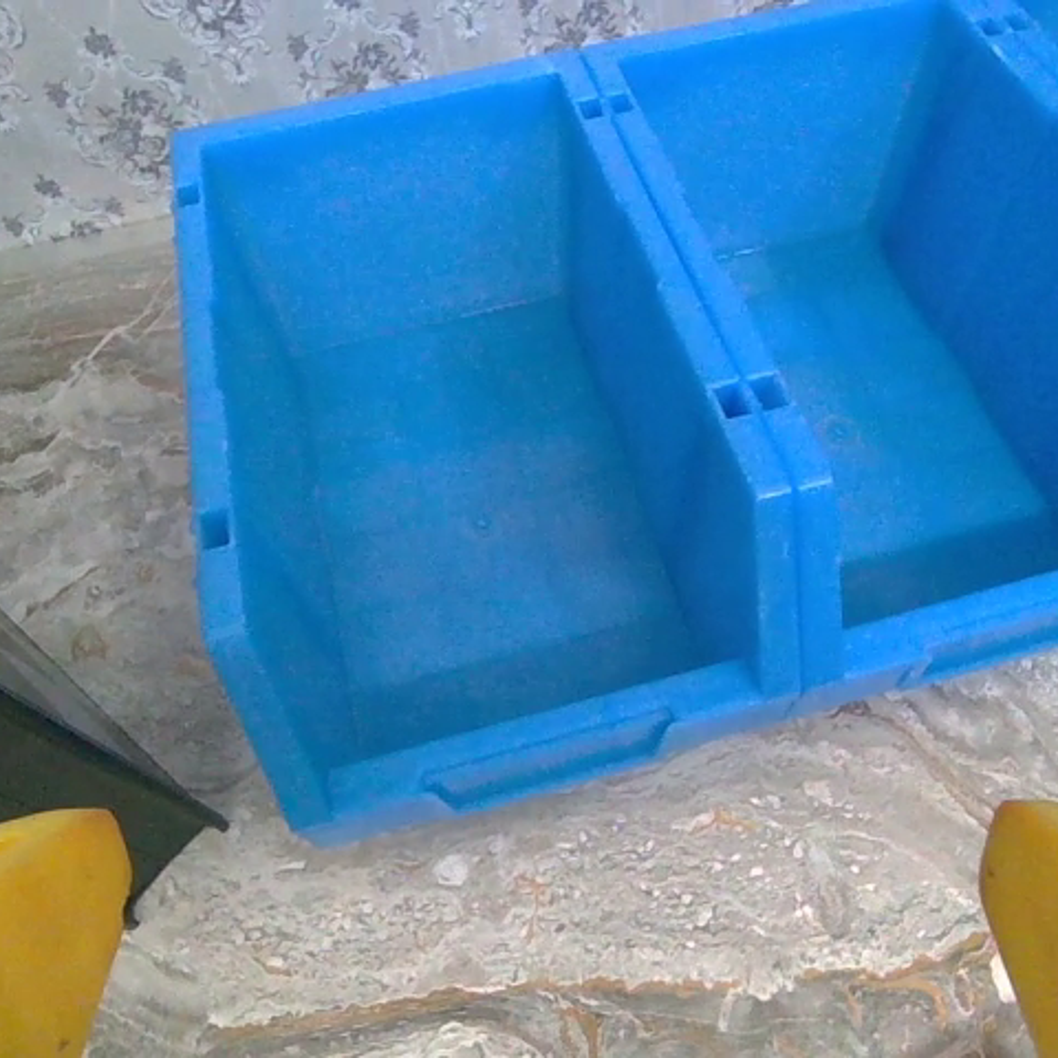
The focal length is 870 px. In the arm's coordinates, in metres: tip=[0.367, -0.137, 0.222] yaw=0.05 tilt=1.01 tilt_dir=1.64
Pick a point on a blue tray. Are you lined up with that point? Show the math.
Blue tray: pixel (671, 391)
Going straight down, the gripper lands at: (573, 997)
Error right in the picture ~ 0.034 m
Error up in the picture ~ 0.161 m
Picture right, in the arm's axes = (cos(yaw), sin(yaw)) = (cos(0.05), sin(0.05)) = (0.999, 0.050)
Picture up, in the arm's axes = (-sin(yaw), cos(yaw)) = (-0.050, 0.999)
Move = error right * picture right + error up * picture up = 0.034 * (0.999, 0.050) + 0.161 * (-0.050, 0.999) = (0.026, 0.163) m
New position = tip + move = (0.367, -0.137) + (0.026, 0.163) = (0.393, 0.026) m
Distance to move = sqrt(0.026**2 + 0.163**2) = 0.165 m
Lined up (within 0.02 m)? 0.165 >= 0.02, so no
